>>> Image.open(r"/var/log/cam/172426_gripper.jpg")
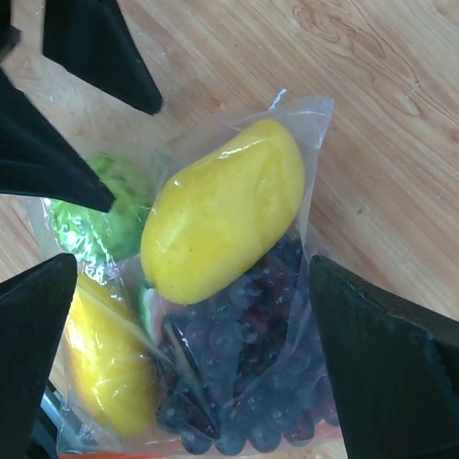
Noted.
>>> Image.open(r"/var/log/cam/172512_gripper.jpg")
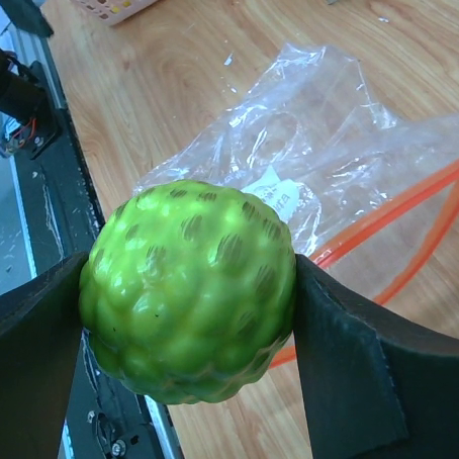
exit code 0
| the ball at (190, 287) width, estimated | 2.6 inches |
